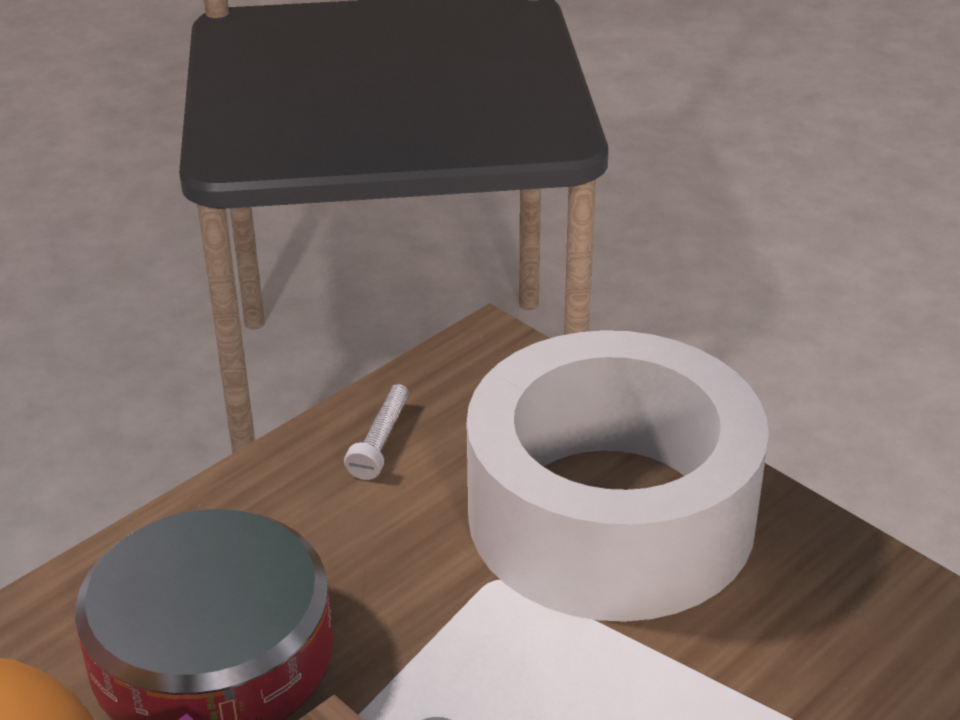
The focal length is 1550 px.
Query: Would you say the spot at (329, 196) lies more than 2 meters from where the camera is? Reply YES or NO.
Result: NO
Query: What's the distance to the bolt at (368, 451) from the camera position? Measure in metres.
Result: Close to 0.611 meters.
Query: If I'm looking through this camera, how far away is the can at (206, 620)? Measure in metres.
Result: Looks like 0.513 meters.
Query: Identify the one closer to the camera: the spot at (356, 271) or the spot at (605, 468).
Result: The nearer one is the spot at (605, 468).
Query: Camera-to-spot at (628, 577) range? Measure in metres.
Result: About 0.545 meters.
